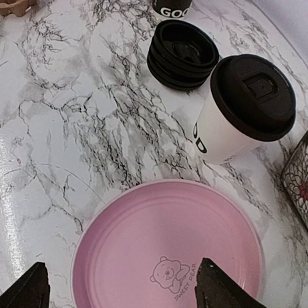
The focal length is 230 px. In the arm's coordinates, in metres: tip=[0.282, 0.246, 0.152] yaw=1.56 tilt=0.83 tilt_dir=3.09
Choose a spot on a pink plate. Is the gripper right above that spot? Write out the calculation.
Pink plate: at (170, 257)
Going straight down, the gripper lands at: (116, 259)
Offset right in the image ~ 0.056 m
Offset up in the image ~ 0.000 m
Image right, in the arm's axes = (cos(yaw), sin(yaw)) = (cos(1.56), sin(1.56)) = (0.011, 1.000)
Image up, in the arm's axes = (-sin(yaw), cos(yaw)) = (-1.000, 0.011)
Move = offset right * image right + offset up * image up = 0.056 * (0.011, 1.000) + 0.000 * (-1.000, 0.011) = (0.001, 0.056) m
Goal = tip + move = (0.282, 0.246) + (0.001, 0.056) = (0.283, 0.302) m
Length of the move = sqrt(0.001**2 + 0.056**2) = 0.056 m
Lined up (within 0.02 m)? 0.056 >= 0.02, so no
